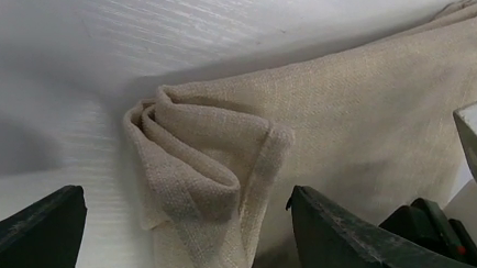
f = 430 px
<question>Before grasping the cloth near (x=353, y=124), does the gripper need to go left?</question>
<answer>no</answer>
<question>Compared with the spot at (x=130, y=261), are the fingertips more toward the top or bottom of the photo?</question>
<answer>top</answer>
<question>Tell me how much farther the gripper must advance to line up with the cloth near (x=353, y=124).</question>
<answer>6.0 centimetres</answer>
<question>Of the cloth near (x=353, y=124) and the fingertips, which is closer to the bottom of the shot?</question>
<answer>the fingertips</answer>
